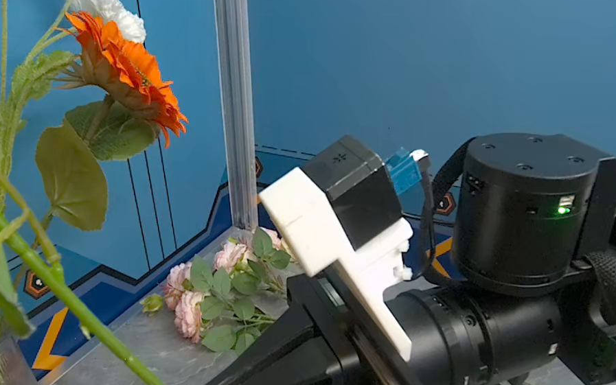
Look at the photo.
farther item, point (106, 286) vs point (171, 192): point (171, 192)
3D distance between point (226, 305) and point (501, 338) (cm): 50.9
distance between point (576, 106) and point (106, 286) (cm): 74.9
